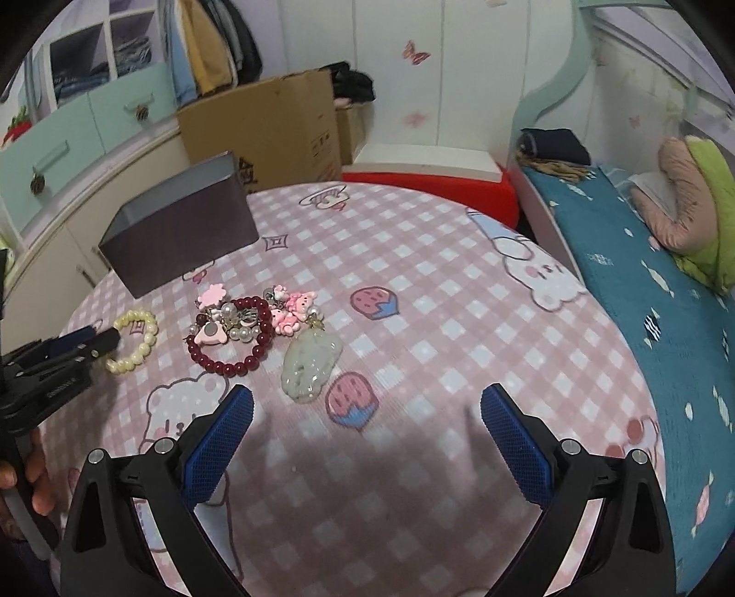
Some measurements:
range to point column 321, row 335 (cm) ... 16.1
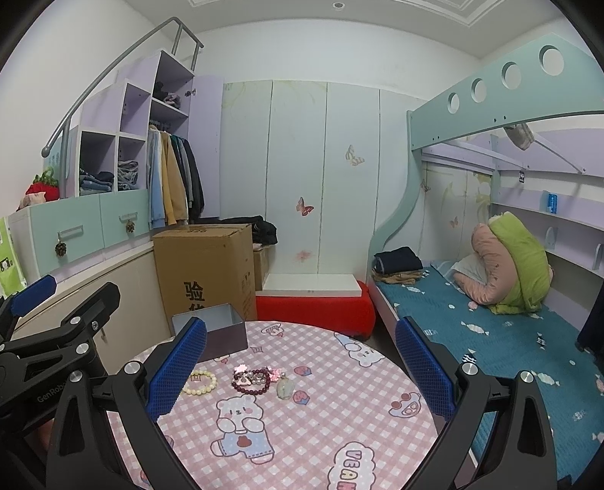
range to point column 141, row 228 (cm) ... 103.4
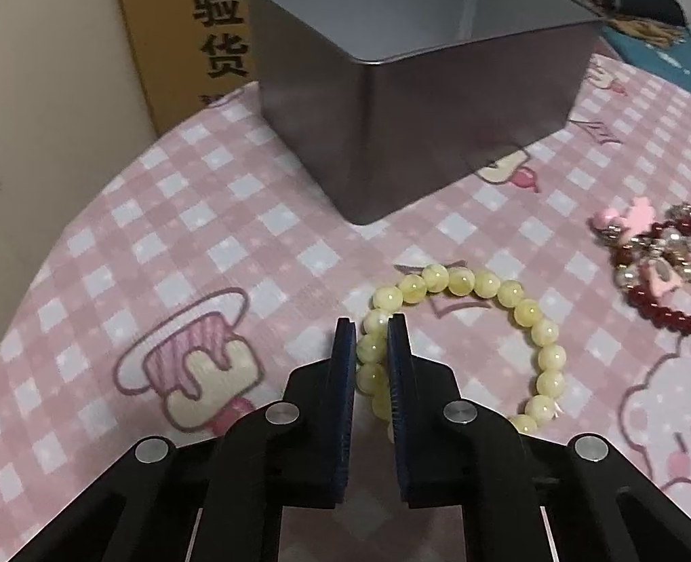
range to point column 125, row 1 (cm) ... 61.6
